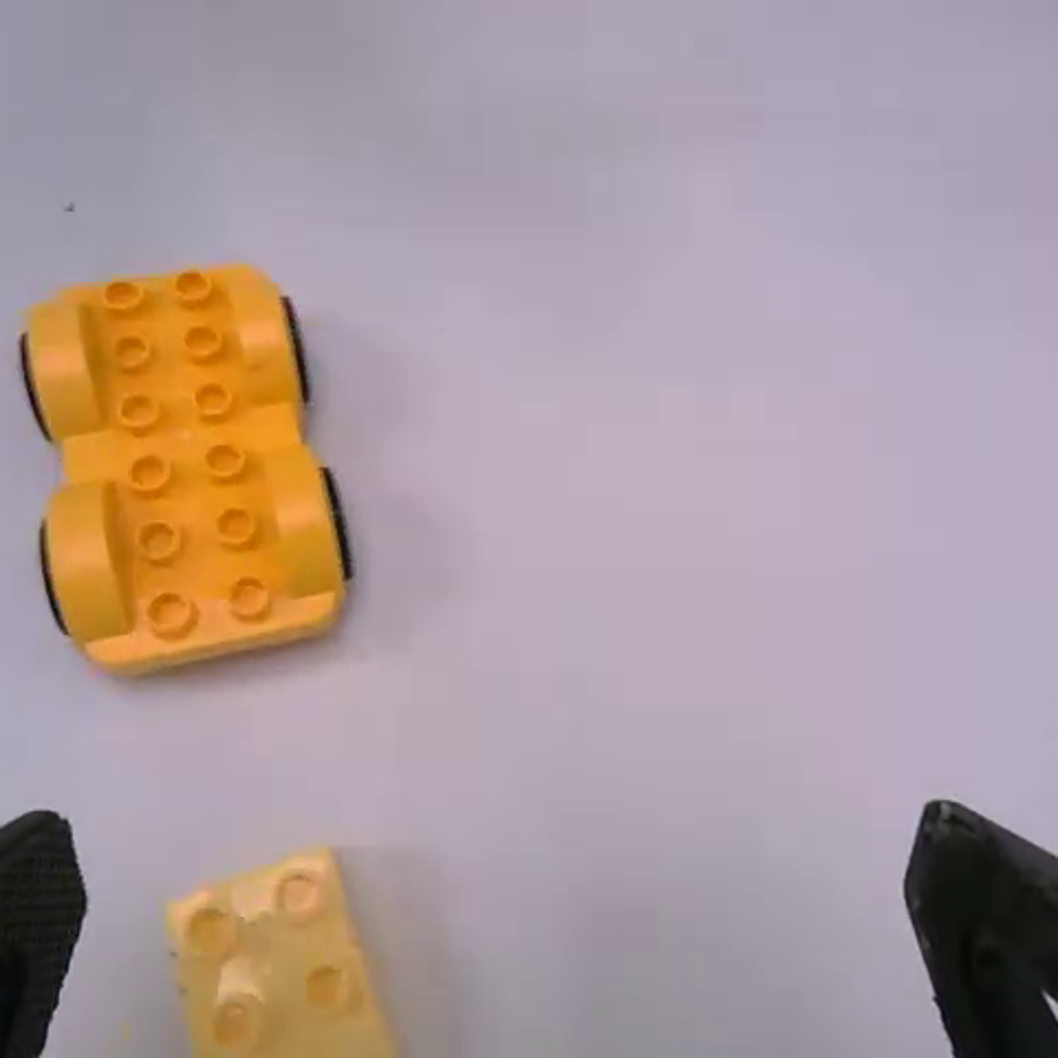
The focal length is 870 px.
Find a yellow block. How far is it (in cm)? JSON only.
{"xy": [274, 979], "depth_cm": 15.4}
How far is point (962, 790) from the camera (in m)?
0.21
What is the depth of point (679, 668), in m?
0.21
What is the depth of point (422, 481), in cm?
22.0
